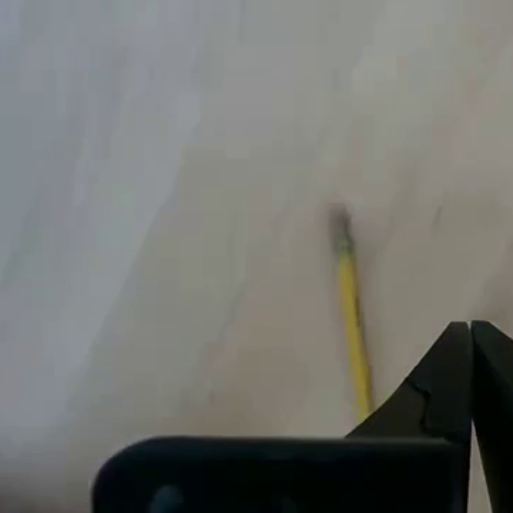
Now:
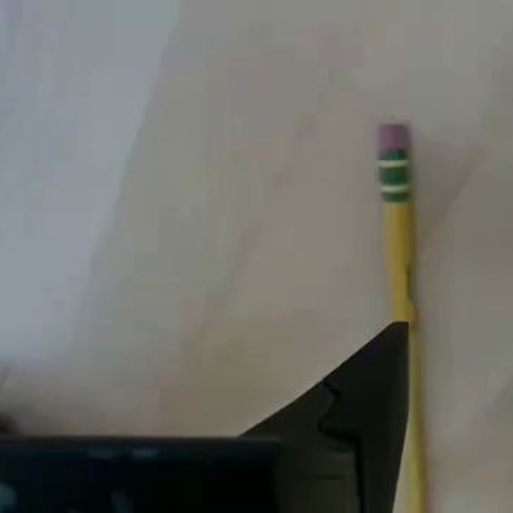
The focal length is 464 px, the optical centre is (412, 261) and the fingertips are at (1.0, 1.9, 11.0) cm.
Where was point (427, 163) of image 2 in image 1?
[361, 229]
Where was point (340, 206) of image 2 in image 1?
[303, 265]
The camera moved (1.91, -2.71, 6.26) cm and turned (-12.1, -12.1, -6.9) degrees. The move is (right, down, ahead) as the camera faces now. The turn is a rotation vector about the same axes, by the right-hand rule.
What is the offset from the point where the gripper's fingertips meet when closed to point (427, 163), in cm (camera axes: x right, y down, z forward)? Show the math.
Match in image 1: (361, 229)
Lens distortion: small
Corrected for the turn = (361, 229) rotated by (12.1, 12.1, 6.9) degrees = (470, 127)
Disparity in x = 470 − 427 = 43 px
Pixels from centre = 470 − 412 = 58 px
Depth = (focal length × move right − pixels from centre × move ahead) / disparity = (464 × 1.91 − 58 × 6.26) / 43 = (886.24 − 363.08) / 43 = 523.16 / 43 = 12.2 cm
Right of the camera = (x − centre x) × depth / focal length = (427 − 412) × 12.2 / 464 = 0.4 cm
Down from the camera = (y − centre y) × depth / focal length = (163 − 261) × 12.2 / 464 = -2.6 cm
Offset = (right, down, depth) − fingertips = (0.4, -2.6, 12.2) − (1.0, 1.9, 11.0) = (-0.6, -4.5, 1.2) cm
Between the fingers? no
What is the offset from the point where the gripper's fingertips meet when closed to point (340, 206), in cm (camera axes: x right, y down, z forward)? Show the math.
Match in image 1: (303, 265)
Lens distortion: small
Corrected for the turn = (303, 265) rotated by (12.1, 12.1, 6.9) degrees = (408, 159)
Disparity in x = 408 − 340 = 68 px
Pixels from centre = 408 − 412 = -4 px
Depth = (focal length × move right − pixels from centre × move ahead) / disparity = (464 × 1.91 − (-4) × 6.26) / 68 = (886.24 − (-25.04)) / 68 = 911.28 / 68 = 13.4 cm
Right of the camera = (x − centre x) × depth / focal length = (340 − 412) × 13.4 / 464 = -2.1 cm
Down from the camera = (y − centre y) × depth / focal length = (206 − 261) × 13.4 / 464 = -1.6 cm
Offset = (right, down, depth) − fingertips = (-2.1, -1.6, 13.4) − (1.0, 1.9, 11.0) = (-3.1, -3.5, 2.4) cm
Between the fingers? no
